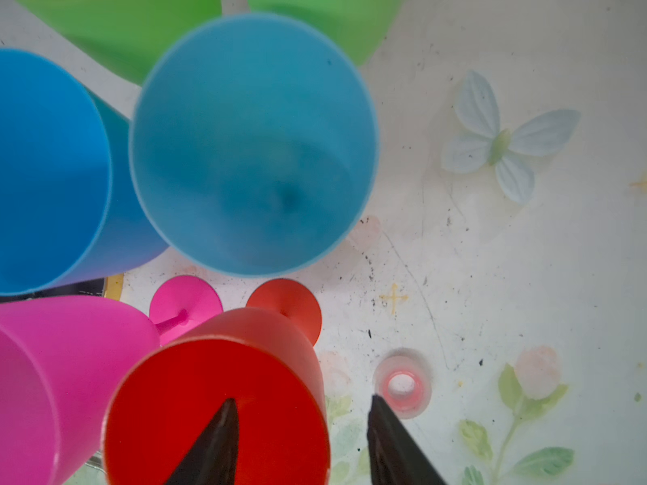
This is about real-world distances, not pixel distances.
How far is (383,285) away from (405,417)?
114mm

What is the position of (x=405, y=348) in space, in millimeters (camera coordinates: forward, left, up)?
(256, -76, -94)

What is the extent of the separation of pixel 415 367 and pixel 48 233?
27.7 centimetres

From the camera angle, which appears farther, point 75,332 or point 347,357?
point 347,357

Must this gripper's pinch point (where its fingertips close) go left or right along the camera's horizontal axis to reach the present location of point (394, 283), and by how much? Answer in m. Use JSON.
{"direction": "right", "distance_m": 0.073}

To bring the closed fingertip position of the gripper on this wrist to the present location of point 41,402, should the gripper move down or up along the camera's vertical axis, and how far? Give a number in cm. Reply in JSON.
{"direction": "down", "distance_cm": 3.0}

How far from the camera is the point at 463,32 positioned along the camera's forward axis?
25.9cm

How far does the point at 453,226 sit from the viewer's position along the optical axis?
0.26 metres

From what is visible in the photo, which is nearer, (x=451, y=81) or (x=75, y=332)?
(x=75, y=332)

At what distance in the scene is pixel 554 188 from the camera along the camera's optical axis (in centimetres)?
25.8

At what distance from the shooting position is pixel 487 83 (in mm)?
258

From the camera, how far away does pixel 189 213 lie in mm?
111

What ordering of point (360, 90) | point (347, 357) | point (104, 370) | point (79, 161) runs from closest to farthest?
point (360, 90)
point (104, 370)
point (79, 161)
point (347, 357)

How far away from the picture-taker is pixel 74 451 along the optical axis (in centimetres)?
9.6

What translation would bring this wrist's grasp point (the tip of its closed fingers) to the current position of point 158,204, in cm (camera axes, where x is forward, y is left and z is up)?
(0.4, 5.2, 6.8)

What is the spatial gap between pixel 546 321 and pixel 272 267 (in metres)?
0.28

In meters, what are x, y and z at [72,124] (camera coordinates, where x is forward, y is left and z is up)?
(0.127, 0.123, 0.054)

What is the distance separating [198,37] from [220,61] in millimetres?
10

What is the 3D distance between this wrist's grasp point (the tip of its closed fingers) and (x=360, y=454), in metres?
0.22

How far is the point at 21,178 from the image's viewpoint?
0.12 m

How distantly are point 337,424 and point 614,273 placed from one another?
0.28 metres

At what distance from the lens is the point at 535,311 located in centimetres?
25.7

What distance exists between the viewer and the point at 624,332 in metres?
0.26

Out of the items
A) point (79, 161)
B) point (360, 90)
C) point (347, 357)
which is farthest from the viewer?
point (347, 357)

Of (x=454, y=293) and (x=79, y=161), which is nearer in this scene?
(x=79, y=161)

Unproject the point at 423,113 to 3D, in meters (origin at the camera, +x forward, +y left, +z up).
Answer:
(0.258, -0.089, 0.108)

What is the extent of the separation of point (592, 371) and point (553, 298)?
0.229 feet
